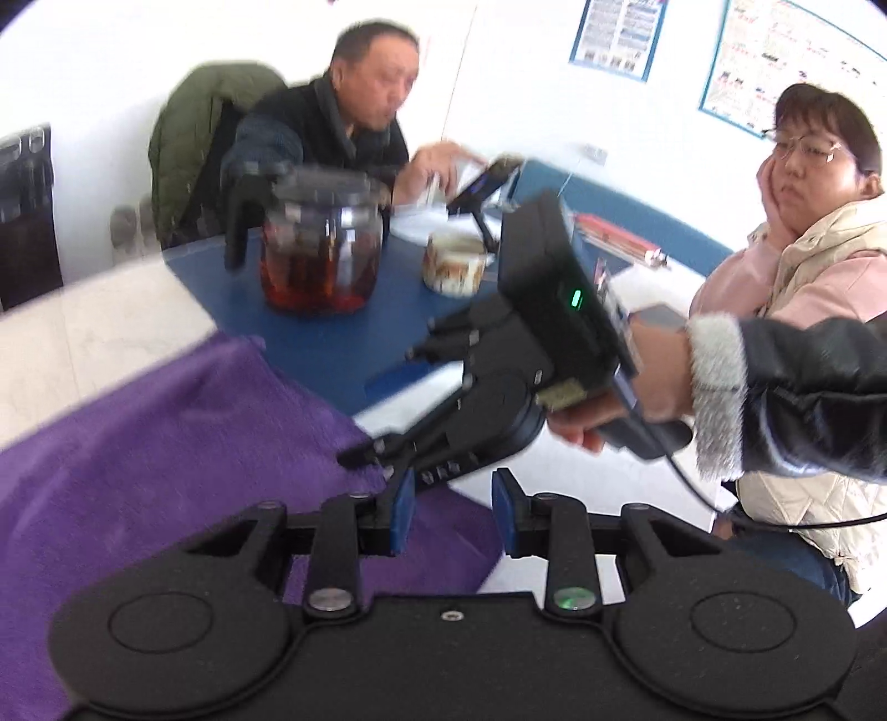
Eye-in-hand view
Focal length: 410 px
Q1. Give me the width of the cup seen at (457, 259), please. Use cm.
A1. 7.6 cm.

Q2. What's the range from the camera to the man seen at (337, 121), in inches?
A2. 27.9 in.

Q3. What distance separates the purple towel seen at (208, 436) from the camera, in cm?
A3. 24.3 cm.

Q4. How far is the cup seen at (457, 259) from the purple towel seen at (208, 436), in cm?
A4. 34.1 cm.

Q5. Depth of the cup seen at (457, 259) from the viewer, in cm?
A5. 47.6 cm.

